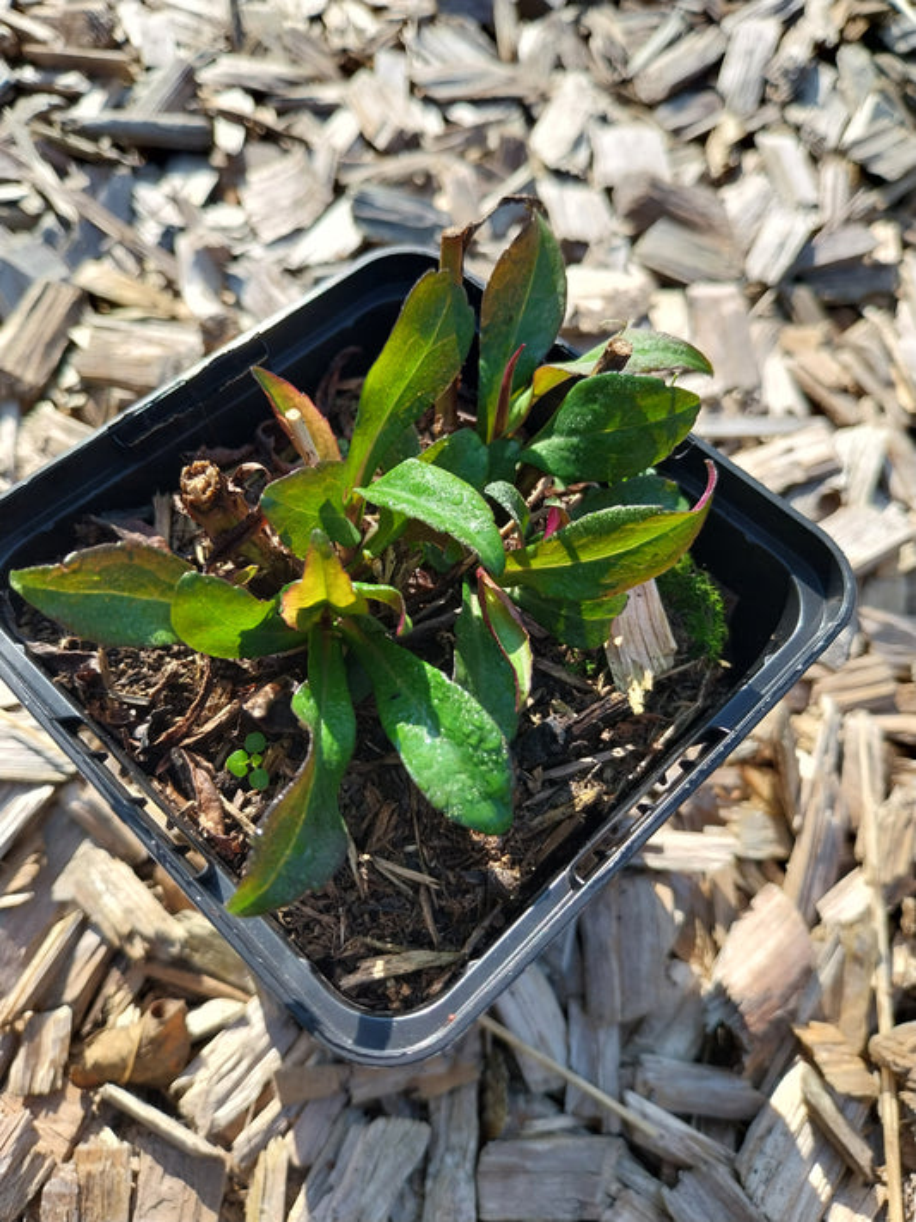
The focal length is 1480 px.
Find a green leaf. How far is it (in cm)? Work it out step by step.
Position in the image: (310, 793)
Edge pixels: (279, 906), (337, 638)
Apparent size = √((337 - 279)² + (906 - 638)²) = 274 px
True size ≈ 3.8 cm
Distance from the camera = focal length · true size / apparent size = 1480 · 3.8 / 274 = 20.5 cm
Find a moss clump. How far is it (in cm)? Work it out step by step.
Position in the image: (695, 607)
Edge pixels: (676, 564), (717, 659)
Apparent size = √((717 - 676)² + (659 - 564)²) = 103 px
True size ≈ 1.7 cm
Distance from the camera = focal length · true size / apparent size = 1480 · 1.7 / 103 = 24.4 cm
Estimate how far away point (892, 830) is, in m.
0.292
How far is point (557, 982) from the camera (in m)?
0.273
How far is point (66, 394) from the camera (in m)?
0.315
